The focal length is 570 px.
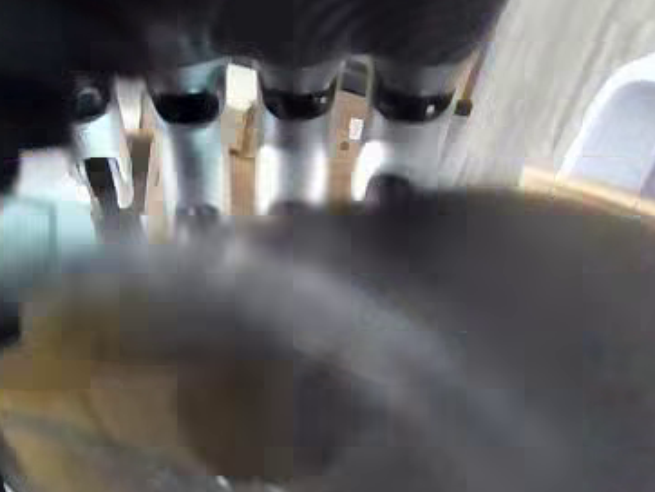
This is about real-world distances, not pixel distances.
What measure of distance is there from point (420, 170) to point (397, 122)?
14 mm

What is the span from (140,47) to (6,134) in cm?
2.0

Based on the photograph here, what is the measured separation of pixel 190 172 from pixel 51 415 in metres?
0.082

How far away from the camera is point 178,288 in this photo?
14.8 centimetres

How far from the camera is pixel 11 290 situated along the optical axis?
0.134 metres

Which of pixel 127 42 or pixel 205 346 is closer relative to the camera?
pixel 127 42

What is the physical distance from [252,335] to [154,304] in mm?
32

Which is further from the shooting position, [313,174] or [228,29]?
[313,174]

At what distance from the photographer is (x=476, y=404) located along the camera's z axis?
0.138m

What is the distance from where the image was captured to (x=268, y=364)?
0.438 feet

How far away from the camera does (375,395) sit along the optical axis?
0.437 ft

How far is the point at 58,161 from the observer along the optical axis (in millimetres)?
198

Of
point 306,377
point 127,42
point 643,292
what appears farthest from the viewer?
point 643,292

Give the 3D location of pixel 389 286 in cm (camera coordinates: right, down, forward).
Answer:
(1.5, 1.0, 14.5)

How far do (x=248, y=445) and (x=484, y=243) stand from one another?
0.281 ft

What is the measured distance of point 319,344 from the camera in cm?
13.5

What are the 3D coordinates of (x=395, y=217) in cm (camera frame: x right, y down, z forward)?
(1.6, -0.6, 15.1)

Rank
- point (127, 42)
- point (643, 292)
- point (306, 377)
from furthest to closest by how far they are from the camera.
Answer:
point (643, 292) → point (306, 377) → point (127, 42)

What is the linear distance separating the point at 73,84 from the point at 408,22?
0.049m

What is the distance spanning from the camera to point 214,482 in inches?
5.01

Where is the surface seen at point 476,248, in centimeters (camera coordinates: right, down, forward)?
(3.9, 0.2, 16.6)

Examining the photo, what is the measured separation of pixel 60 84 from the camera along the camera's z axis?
6.9 cm
